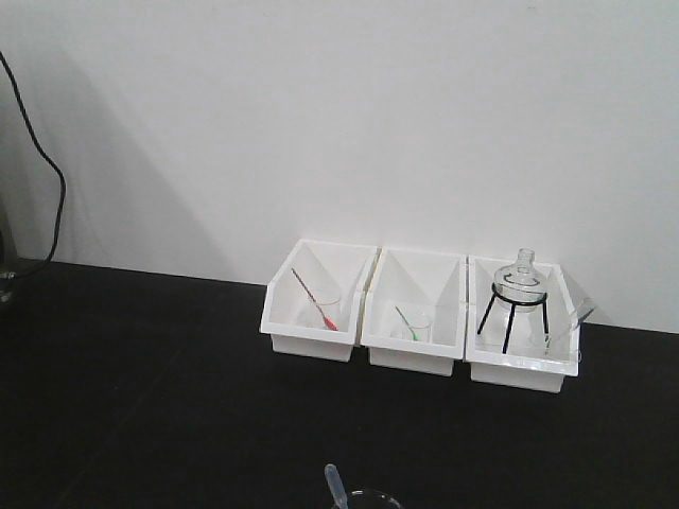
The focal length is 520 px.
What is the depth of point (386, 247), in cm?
97.4
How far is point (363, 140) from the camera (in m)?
0.909
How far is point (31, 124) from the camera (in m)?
1.040
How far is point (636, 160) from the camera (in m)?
0.826
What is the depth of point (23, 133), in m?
1.050
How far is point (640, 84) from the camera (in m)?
0.783
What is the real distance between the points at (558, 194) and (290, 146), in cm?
47.3
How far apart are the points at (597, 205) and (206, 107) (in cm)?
70.2
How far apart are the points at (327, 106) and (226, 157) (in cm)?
21.8
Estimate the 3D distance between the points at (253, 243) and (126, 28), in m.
0.445
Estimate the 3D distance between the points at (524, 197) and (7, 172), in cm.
103.6
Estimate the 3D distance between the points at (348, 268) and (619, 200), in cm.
47.9
